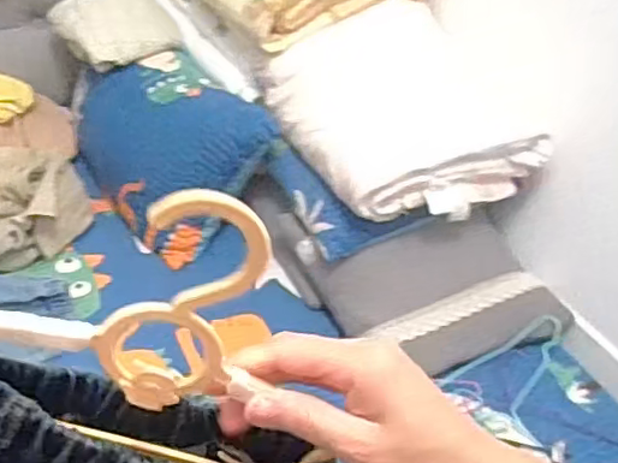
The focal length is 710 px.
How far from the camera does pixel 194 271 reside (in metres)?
1.46

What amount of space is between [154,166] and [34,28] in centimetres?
49.8

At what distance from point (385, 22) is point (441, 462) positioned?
4.088ft

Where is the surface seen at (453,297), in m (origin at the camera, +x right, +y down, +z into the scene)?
(0.254, 0.125, 1.354)

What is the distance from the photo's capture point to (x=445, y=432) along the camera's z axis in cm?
30.9

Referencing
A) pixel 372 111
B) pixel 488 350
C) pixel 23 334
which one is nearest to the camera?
pixel 23 334

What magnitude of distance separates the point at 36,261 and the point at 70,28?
0.50 m

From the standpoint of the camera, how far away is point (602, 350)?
1311mm

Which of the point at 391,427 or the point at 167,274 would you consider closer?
the point at 391,427

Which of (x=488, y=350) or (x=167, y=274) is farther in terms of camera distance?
(x=167, y=274)

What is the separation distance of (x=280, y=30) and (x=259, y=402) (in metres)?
1.14

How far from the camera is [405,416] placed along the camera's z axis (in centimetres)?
30.2

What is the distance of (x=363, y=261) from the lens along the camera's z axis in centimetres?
132.8

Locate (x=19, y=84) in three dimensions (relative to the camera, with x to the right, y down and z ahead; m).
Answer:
(-0.660, -0.337, 1.600)

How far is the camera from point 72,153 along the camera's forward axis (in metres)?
1.66

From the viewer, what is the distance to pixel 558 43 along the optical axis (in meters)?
1.45

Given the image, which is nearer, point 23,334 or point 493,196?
point 23,334

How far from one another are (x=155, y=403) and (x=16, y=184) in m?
1.13

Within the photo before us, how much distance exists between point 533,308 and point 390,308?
0.810ft

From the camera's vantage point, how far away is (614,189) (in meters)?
1.33

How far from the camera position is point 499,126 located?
57.61 inches

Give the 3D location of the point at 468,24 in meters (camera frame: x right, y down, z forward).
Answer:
(0.313, -0.416, 1.644)

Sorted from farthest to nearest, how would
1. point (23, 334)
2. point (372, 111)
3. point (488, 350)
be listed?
point (372, 111)
point (488, 350)
point (23, 334)
